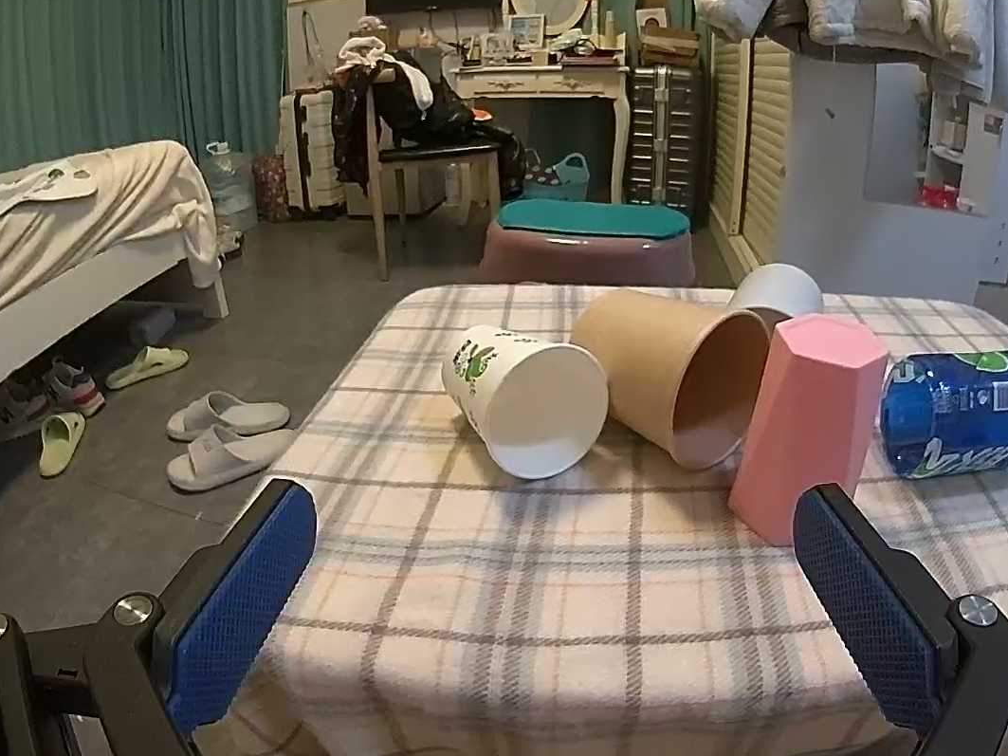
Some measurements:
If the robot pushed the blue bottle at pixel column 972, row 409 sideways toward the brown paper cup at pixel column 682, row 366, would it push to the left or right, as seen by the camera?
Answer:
left
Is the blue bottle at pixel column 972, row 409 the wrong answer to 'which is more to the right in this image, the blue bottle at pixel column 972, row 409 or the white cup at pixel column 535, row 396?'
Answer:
no
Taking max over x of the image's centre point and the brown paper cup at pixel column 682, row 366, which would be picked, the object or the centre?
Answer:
the object
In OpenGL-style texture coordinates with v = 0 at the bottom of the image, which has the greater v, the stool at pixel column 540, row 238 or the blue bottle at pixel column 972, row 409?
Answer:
the stool
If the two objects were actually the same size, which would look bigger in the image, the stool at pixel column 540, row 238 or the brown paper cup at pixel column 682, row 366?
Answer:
the brown paper cup
